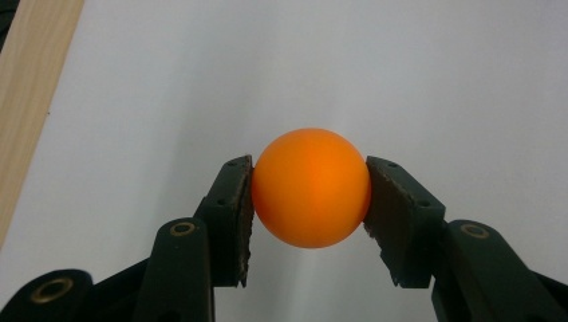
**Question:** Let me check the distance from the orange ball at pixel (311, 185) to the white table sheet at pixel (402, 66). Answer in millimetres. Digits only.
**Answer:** 163

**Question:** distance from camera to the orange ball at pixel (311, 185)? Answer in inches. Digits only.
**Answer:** 3.1

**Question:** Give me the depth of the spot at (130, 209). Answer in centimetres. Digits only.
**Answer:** 22.3

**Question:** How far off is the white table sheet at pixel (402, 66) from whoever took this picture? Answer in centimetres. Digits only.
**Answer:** 20.2

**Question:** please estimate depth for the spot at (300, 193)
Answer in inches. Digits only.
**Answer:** 3.1

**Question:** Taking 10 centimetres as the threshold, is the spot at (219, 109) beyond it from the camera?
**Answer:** yes

